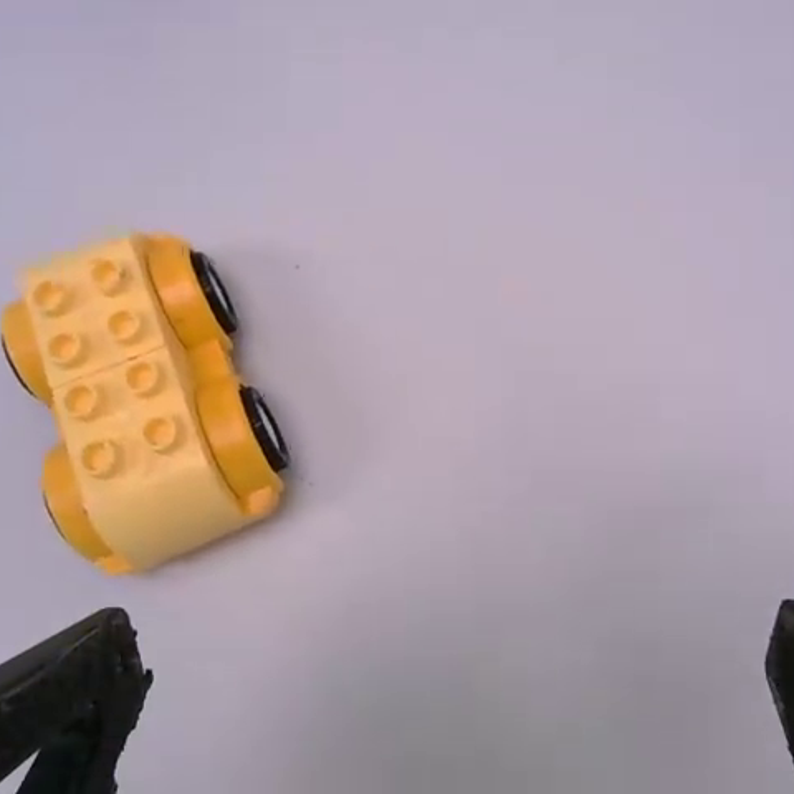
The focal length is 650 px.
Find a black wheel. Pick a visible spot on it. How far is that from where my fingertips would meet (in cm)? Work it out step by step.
Where the fingertips would meet: at (455, 642), depth: about 9.5 cm
Black wheel: at (262, 422), depth: about 17.6 cm
Ahead = object depth - fingertip depth = 17.6 - 9.5 = 8.1 cm
Right of the fingertips: about -5.2 cm
Down from the fingertips: about -3.0 cm
Straight-line distance = sqrt(ahead^2 + right^2 + down^2) = sqrt(8.1^2 + (-5.2)^2 + (-3.0)^2) = 10.1 cm
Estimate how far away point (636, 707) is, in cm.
18.0
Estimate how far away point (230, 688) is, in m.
0.180
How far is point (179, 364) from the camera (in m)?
0.172
